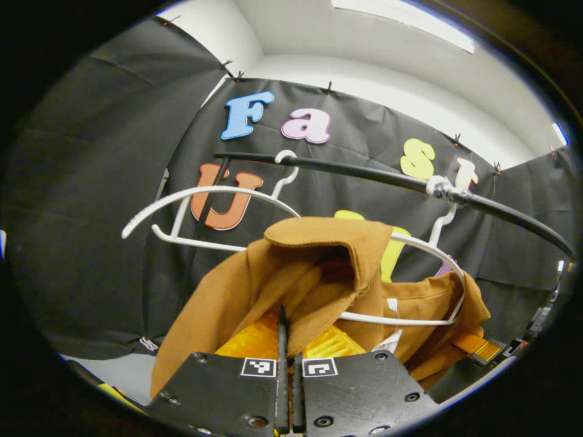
The depth offset of the surface at (x=367, y=212) relative to the black rod seen at (x=359, y=173) is 45.9 cm.
The surface at (x=221, y=295) lies at roughly 14.0 cm from the camera.
Measured from the camera, the surface at (x=268, y=101) is 80.7 cm away.
The surface at (x=166, y=173) appears at a camera distance of 78.7 cm.
Comparing the surface at (x=171, y=193) and the surface at (x=237, y=308), the more distant object is the surface at (x=171, y=193).
The surface at (x=166, y=173) and the black rod seen at (x=359, y=173) are 91.4 cm apart.
The surface at (x=211, y=119) has a depth from the camera of 80.5 cm.
